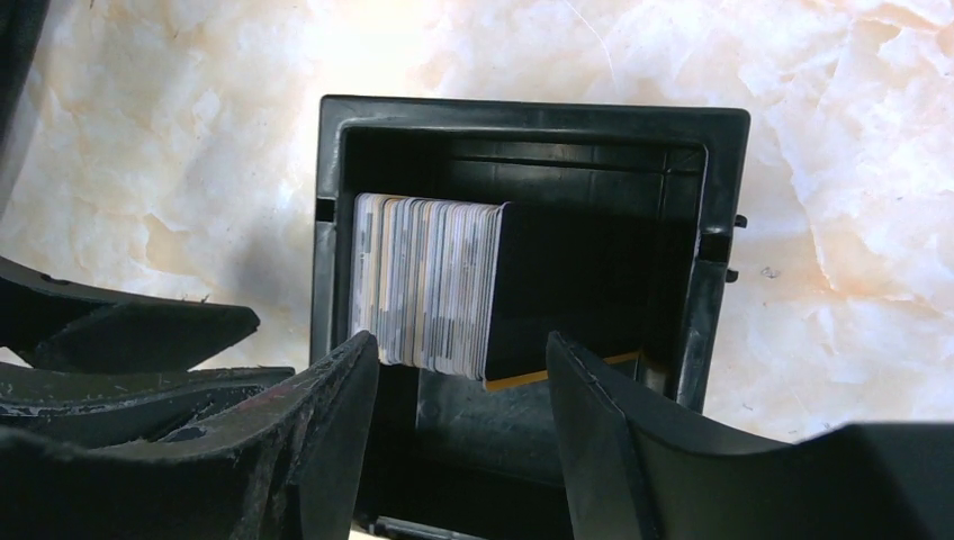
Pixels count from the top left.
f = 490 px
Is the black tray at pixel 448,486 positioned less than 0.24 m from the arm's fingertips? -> Yes.
